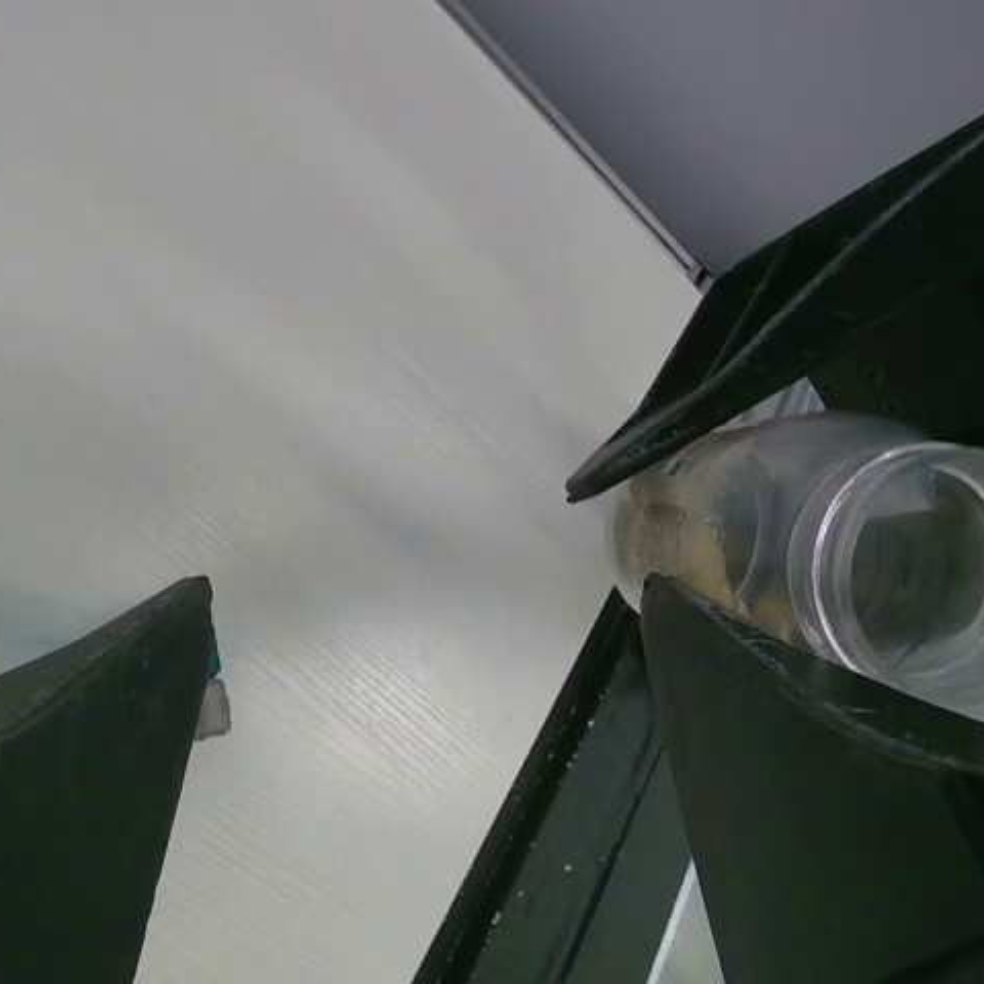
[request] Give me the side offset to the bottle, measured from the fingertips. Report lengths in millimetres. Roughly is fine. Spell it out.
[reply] eighty millimetres to the right
